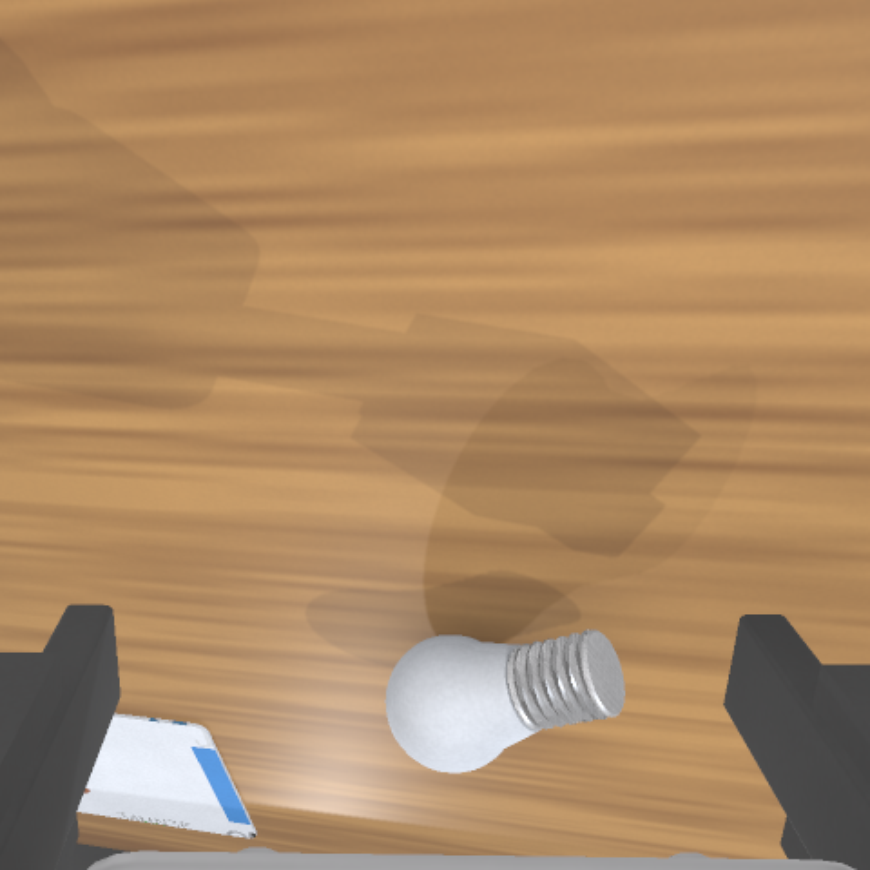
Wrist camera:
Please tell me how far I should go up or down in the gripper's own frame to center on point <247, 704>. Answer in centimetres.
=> Move 5.3 cm down.
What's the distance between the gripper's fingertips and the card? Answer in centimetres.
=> That's about 13.2 cm.
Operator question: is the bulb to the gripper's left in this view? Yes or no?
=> No.
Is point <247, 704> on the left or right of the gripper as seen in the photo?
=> The answer is left.
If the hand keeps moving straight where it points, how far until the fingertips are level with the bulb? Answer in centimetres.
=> 1.6 cm ahead.
